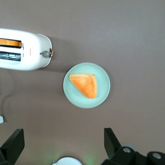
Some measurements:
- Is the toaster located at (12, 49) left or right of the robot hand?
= left
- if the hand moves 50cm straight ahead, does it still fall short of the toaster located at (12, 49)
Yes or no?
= no
